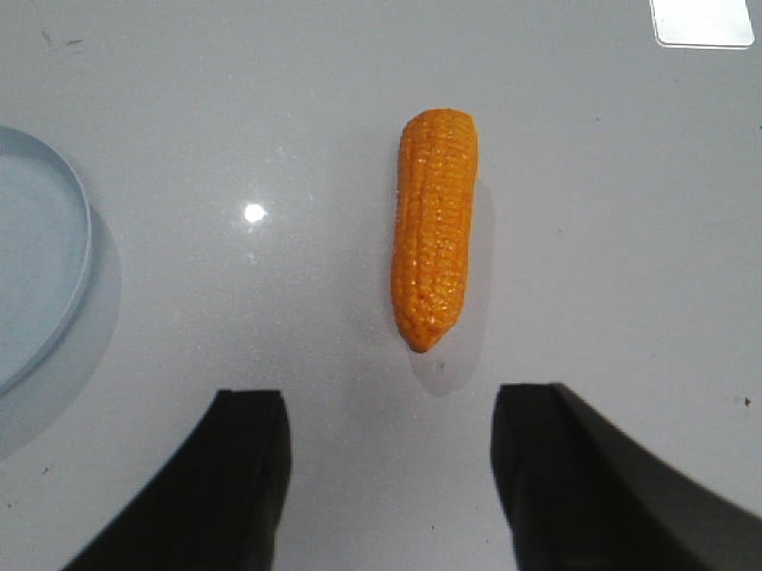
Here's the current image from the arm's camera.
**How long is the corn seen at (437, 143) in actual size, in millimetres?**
It measures roughly 131 millimetres.

